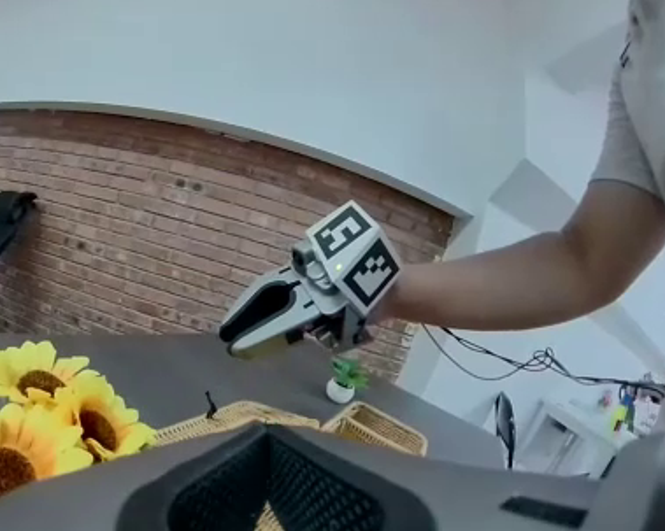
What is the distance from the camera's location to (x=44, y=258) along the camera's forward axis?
749 millimetres

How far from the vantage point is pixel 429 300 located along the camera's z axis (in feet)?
0.935

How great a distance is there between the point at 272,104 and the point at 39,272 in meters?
1.258

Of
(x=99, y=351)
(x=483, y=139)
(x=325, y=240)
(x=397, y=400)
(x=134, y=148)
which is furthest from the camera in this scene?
(x=483, y=139)

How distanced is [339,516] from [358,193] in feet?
3.580

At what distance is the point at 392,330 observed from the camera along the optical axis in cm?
115.1

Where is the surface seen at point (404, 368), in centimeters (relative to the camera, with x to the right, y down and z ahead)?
(33.5, 45.3, 115.7)

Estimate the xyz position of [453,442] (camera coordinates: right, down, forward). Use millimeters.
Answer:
(306, 401, 548)

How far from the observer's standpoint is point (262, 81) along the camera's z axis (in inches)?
33.17

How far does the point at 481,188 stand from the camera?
1048mm

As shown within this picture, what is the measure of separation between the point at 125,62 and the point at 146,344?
109.5 cm

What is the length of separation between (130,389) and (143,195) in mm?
860

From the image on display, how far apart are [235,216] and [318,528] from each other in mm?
1018

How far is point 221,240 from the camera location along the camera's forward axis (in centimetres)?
96.1

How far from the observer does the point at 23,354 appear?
0.105 metres

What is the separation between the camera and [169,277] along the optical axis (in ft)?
2.986

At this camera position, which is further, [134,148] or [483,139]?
[483,139]

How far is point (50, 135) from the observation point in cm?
73.2

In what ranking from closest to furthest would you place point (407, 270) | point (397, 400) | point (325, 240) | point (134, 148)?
point (325, 240)
point (407, 270)
point (397, 400)
point (134, 148)

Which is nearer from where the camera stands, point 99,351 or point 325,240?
point 325,240

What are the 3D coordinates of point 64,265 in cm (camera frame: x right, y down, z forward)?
(-114.3, -3.3, 78.0)

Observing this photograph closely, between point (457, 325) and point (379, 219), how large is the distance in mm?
861

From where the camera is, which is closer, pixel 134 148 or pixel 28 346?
pixel 28 346
